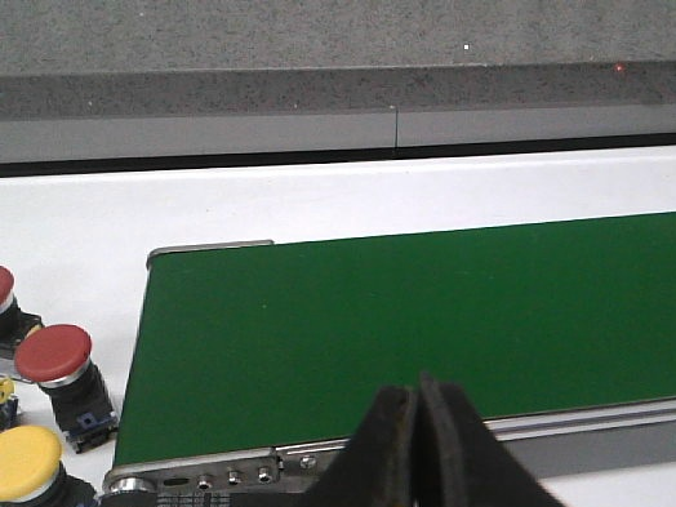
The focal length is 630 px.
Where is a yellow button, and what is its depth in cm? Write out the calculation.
Position in the image: (32, 481)
Edges: (31, 426), (31, 496)
Span in the image = 496 - 426 = 70 px
Actual span ~ 3.4 cm
Depth = focal length * actual span / span in the image = 630 * 3.4 / 70 = 30.6 cm
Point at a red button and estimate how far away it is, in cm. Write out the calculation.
Position in the image: (58, 368)
Edges: (16, 354), (89, 354)
Span in the image = 89 - 16 = 73 px
Actual span ~ 3.8 cm
Depth = focal length * actual span / span in the image = 630 * 3.8 / 73 = 32.8 cm
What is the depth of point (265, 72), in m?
0.52
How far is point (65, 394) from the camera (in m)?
0.35
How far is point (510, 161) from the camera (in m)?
0.61
